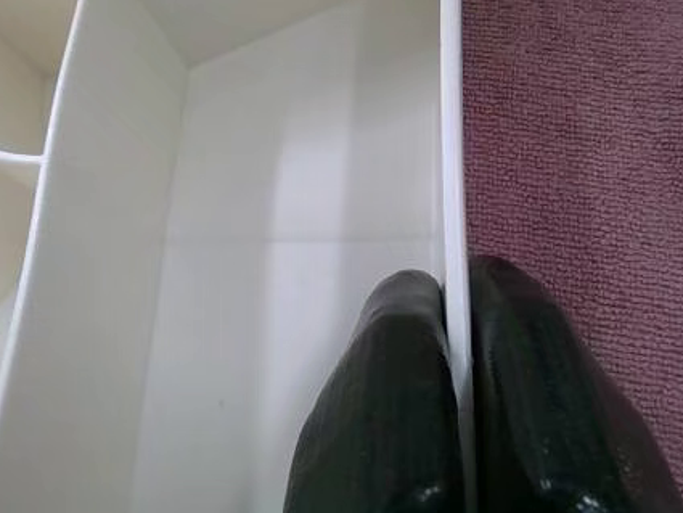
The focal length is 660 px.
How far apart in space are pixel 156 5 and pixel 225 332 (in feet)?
0.256

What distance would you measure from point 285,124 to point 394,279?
0.257 ft

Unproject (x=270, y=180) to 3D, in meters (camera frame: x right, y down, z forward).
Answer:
(-0.016, -0.017, 0.149)

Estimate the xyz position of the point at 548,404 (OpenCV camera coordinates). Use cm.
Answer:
(2.0, 1.4, 6.1)

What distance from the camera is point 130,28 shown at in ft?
0.489

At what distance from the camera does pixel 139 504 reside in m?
0.125

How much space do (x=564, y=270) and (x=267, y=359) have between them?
0.061 m

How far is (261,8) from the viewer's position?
0.157 meters

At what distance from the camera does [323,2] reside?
0.158 m

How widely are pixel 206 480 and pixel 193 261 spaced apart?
0.046 metres

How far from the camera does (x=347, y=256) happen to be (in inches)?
5.45

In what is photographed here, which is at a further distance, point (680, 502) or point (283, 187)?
point (283, 187)

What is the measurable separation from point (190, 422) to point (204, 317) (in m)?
0.021

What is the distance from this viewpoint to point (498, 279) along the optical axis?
79 millimetres

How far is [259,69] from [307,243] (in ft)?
0.161

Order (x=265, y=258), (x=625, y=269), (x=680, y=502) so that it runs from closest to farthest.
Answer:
1. (x=680, y=502)
2. (x=625, y=269)
3. (x=265, y=258)

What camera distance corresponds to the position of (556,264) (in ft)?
0.408

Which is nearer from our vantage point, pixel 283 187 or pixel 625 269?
pixel 625 269

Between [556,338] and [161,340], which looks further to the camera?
[161,340]

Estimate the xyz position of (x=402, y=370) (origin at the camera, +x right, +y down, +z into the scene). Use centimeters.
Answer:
(0.6, 1.1, 6.5)

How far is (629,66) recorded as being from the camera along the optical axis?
13.7 centimetres

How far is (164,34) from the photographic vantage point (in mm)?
159

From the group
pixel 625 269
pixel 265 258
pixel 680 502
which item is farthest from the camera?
pixel 265 258
